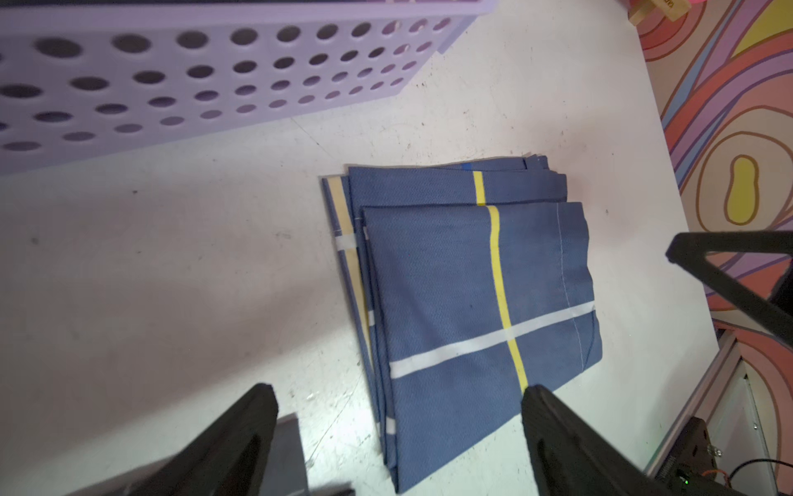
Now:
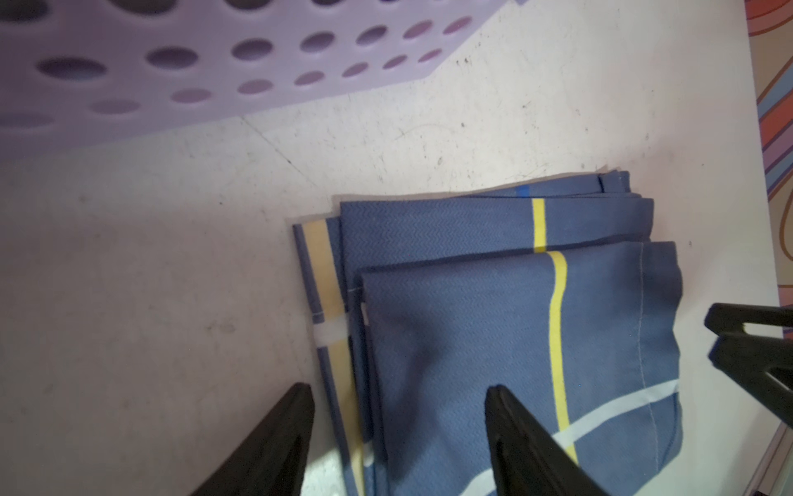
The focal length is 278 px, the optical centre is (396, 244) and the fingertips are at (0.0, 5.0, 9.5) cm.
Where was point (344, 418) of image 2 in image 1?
[356, 296]
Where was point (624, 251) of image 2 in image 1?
[543, 208]
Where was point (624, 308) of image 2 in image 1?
[548, 249]
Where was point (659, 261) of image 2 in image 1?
[571, 216]
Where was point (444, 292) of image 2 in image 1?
[414, 223]
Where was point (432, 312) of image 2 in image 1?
[408, 235]
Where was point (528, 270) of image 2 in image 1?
[470, 214]
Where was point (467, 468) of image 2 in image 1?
[437, 339]
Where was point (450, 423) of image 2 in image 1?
[424, 308]
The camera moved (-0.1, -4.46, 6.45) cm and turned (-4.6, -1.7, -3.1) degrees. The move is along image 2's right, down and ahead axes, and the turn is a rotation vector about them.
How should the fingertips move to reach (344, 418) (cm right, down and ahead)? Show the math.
Same point in image 1: (356, 296)
Lens distortion: small
With the camera's turn undone = (356, 296) rotated by (4.6, 1.7, 3.1) degrees = (363, 271)
Shift in y = 271 − 418 = -147 px
Pixels from centre = 271 − 244 = 27 px
Depth = (focal length × move down − pixels from centre × move ahead) ÷ shift = (278 × (-4.46) − 27 × 6.45) ÷ (-147) = (-1239.88 − 174.15) ÷ (-147) = -1414.03 ÷ (-147) = 9.6 cm
Right of the camera ≈ -1.8 cm
Down from the camera ≈ 5.6 cm
From the fingertips = (right, down, depth) − fingertips = (-1.8, 5.6, 9.6) − (0.0, 5.0, 9.5) = (-1.8, 0.6, 0.1) cm
If I closed now, would that point be between the fingertips? yes
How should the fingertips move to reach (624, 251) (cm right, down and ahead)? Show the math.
Same point in image 1: (543, 208)
Lens distortion: small
With the camera's turn undone = (543, 208) rotated by (4.6, 1.7, 3.1) degrees = (558, 193)
Shift in x = 558 − 624 = -66 px
Pixels from centre = 558 − 396 = 162 px
Depth = (focal length × move right − pixels from centre × move ahead) ÷ shift = (278 × (-0.1) − 162 × 6.45) ÷ (-66) = (-27.8 − 1044.9) ÷ (-66) = -1072.7 ÷ (-66) = 16.3 cm
Right of the camera = (x − centre x) × depth ÷ focal length = (624 − 396) × 16.3 ÷ 278 = 13.4 cm
Down from the camera = (y − centre y) × depth ÷ focal length = (251 − 244) × 16.3 ÷ 278 = 0.4 cm
From the fingertips = (right, down, depth) − fingertips = (13.4, 0.4, 16.3) − (0.0, 5.0, 9.5) = (13.4, -4.6, 6.8) cm
If I closed now, would that point be between the fingertips? no
